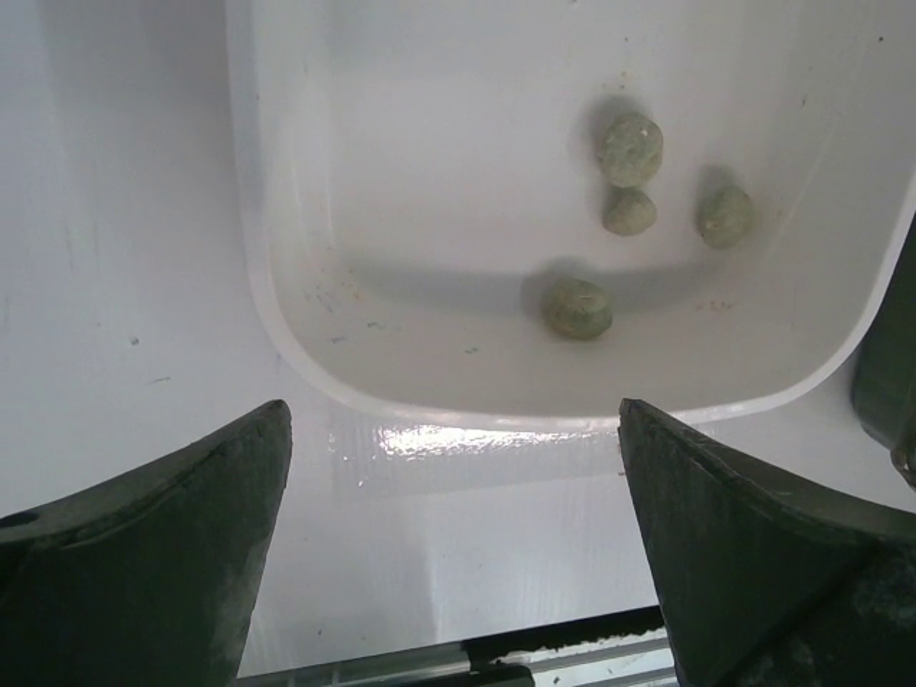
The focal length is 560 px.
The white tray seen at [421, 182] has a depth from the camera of 267 mm.
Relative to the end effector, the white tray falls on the left.
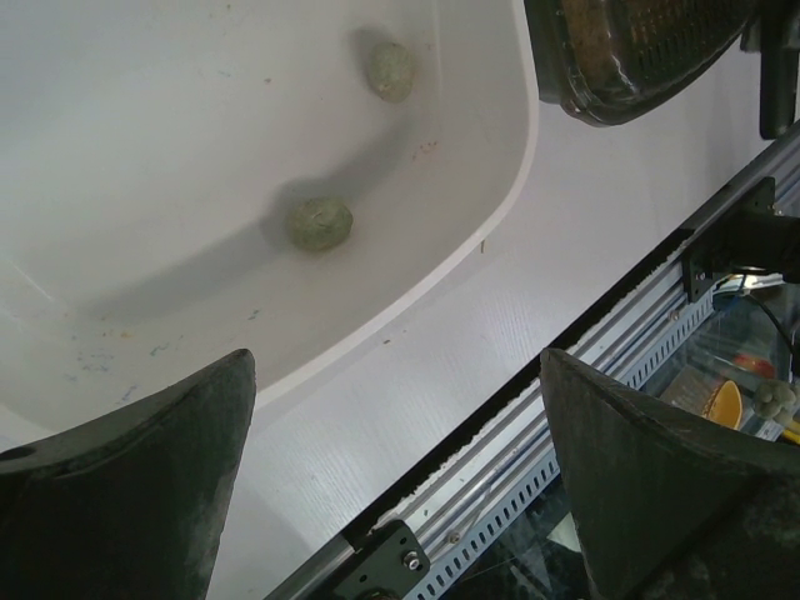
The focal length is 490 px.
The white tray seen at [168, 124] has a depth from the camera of 229 mm.
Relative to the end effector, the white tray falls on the left.
